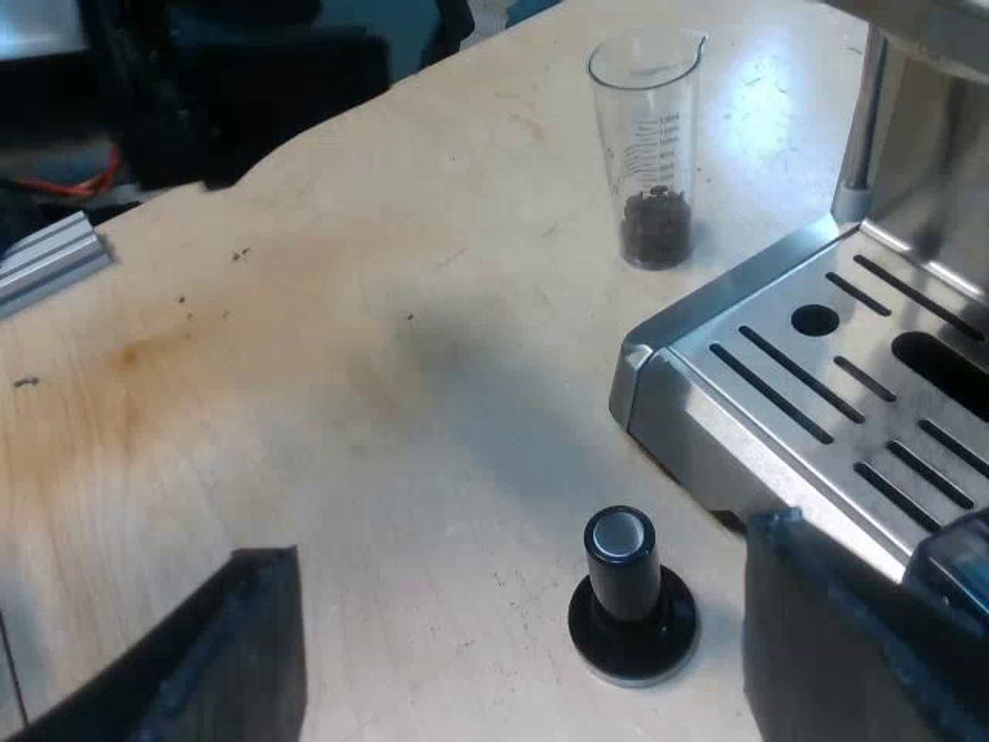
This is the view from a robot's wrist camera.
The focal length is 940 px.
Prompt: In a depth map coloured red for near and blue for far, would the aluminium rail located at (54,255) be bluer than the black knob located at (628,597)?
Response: yes

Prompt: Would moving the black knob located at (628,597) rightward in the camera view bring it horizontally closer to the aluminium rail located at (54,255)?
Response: no

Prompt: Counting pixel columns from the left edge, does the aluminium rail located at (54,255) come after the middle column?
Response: no

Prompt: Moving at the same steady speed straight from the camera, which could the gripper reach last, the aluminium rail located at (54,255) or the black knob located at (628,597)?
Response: the aluminium rail

